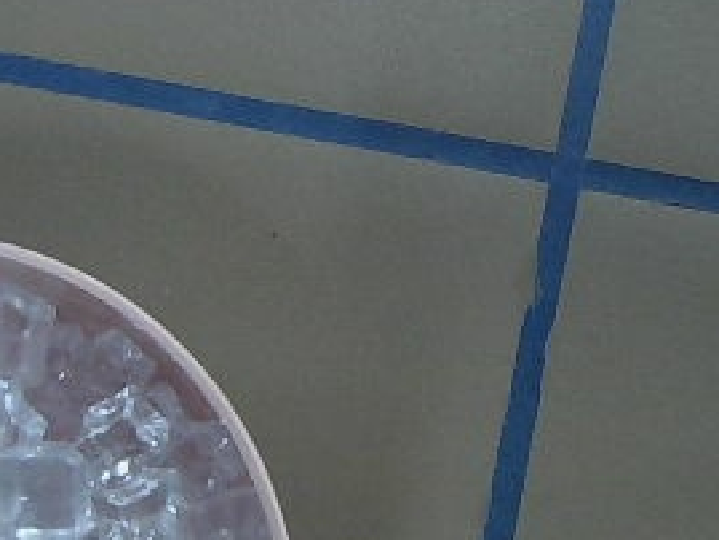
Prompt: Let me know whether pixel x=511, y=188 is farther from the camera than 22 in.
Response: no

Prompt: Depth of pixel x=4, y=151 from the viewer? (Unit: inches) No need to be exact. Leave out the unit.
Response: 17

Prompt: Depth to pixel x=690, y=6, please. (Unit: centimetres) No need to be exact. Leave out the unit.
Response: 40

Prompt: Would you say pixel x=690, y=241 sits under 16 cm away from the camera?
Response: no

